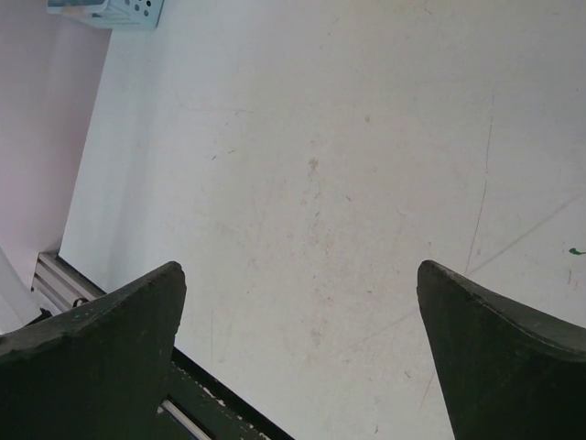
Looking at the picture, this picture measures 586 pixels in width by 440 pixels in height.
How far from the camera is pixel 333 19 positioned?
41.2 centimetres

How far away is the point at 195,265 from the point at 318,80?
26.8 centimetres

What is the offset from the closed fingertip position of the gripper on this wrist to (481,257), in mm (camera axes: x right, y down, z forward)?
(145, 11, 154)

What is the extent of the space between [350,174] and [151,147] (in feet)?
1.116

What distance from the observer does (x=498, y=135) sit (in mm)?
305

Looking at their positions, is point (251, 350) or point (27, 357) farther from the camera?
point (251, 350)

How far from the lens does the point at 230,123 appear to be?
490 millimetres

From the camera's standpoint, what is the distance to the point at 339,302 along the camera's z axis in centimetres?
37.5

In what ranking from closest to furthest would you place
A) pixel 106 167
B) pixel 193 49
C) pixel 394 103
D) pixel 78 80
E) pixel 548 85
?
pixel 548 85, pixel 394 103, pixel 193 49, pixel 106 167, pixel 78 80

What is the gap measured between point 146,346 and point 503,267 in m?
0.271

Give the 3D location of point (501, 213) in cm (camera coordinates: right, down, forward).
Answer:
(16.1, -0.5, 29.9)

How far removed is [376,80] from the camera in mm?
374

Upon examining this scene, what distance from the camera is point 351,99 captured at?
1.276 ft

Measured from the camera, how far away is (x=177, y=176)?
0.541 m

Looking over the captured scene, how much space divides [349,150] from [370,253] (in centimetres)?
10.2

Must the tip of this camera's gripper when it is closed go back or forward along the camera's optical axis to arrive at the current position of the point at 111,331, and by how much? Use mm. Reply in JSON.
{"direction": "back", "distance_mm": 56}

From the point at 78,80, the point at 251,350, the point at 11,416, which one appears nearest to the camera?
the point at 11,416

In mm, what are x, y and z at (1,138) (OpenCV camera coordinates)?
(-500, -139, 680)

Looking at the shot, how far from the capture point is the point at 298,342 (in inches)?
15.68

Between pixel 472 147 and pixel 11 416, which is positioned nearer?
pixel 11 416

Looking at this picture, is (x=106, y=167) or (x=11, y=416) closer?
(x=11, y=416)

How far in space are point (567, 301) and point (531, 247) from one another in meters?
0.043

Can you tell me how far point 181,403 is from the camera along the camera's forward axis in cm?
49.3

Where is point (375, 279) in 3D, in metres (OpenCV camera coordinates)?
(0.075, 0.053, 0.355)

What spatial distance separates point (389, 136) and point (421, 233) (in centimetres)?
9.5

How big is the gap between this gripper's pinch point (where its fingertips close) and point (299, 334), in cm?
26.6

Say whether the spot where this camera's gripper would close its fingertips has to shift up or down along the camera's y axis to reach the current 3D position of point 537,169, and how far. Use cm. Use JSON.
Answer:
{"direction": "up", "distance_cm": 5.6}
